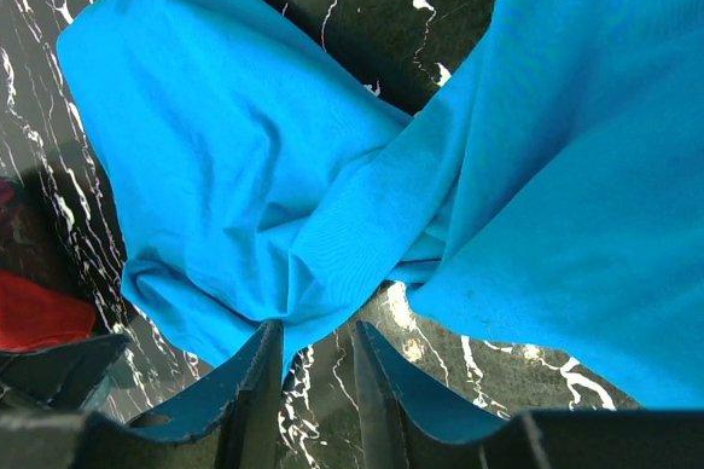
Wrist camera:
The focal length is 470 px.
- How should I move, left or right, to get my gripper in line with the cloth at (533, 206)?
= right
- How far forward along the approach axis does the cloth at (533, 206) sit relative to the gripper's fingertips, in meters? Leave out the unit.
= 0.032
